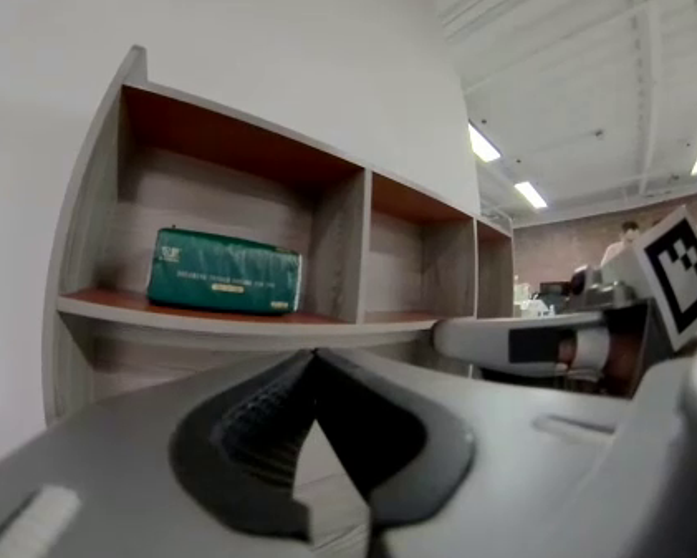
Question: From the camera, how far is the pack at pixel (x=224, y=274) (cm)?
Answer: 23 cm

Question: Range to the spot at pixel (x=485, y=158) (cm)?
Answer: 247 cm

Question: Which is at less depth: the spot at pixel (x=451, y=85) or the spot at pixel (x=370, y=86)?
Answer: the spot at pixel (x=370, y=86)

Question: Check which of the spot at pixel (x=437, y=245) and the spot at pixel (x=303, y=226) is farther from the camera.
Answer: the spot at pixel (x=437, y=245)

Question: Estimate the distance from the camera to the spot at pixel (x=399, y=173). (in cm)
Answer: 56 cm

